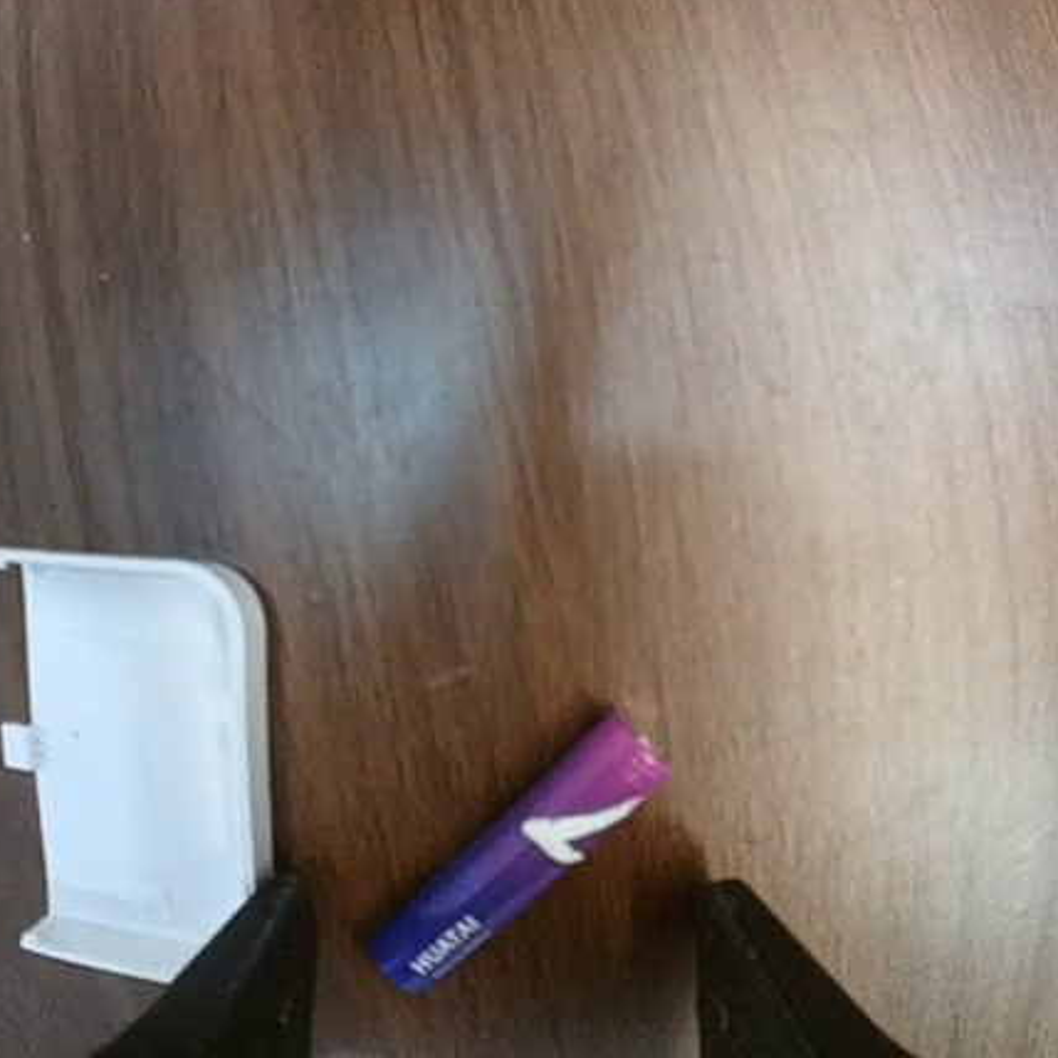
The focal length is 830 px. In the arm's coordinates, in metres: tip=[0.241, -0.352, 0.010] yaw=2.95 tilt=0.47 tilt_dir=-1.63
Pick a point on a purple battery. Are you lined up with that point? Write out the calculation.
Purple battery: pixel (614, 772)
Going straight down, the gripper lands at: (504, 920)
Error right in the picture: about 0.013 m
Error up in the picture: about 0.021 m
Picture right, in the arm's axes = (cos(yaw), sin(yaw)) = (cos(2.95), sin(2.95)) = (-0.982, 0.190)
Picture up, in the arm's axes = (-sin(yaw), cos(yaw)) = (-0.190, -0.982)
Move = error right * picture right + error up * picture up = 0.013 * (-0.982, 0.190) + 0.021 * (-0.190, -0.982) = (-0.017, -0.018) m
Target = tip + move = (0.241, -0.352) + (-0.017, -0.018) = (0.224, -0.370) m
Distance to move = sqrt((-0.017)^2 + (-0.018)^2) = 0.025 m
Lined up (within 0.02 m)? 0.025 >= 0.02, so no
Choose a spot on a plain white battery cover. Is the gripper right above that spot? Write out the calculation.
Plain white battery cover: pixel (142, 742)
Going straight down, the gripper lands at: (504, 920)
Error right in the picture: about -0.046 m
Error up in the picture: about 0.021 m
Picture right, in the arm's axes = (cos(yaw), sin(yaw)) = (cos(2.95), sin(2.95)) = (-0.982, 0.190)
Picture up, in the arm's axes = (-sin(yaw), cos(yaw)) = (-0.190, -0.982)
Move = error right * picture right + error up * picture up = -0.046 * (-0.982, 0.190) + 0.021 * (-0.190, -0.982) = (0.041, -0.029) m
Target = tip + move = (0.241, -0.352) + (0.041, -0.029) = (0.282, -0.381) m
Distance to move = sqrt(0.041^2 + (-0.029)^2) = 0.050 m
Lined up (within 0.02 m)? 0.050 >= 0.02, so no
